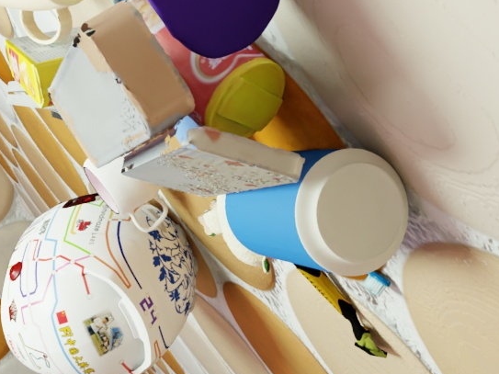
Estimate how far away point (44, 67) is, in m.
0.793
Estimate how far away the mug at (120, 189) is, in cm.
101.1
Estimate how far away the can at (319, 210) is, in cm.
58.0
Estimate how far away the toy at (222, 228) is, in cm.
79.2
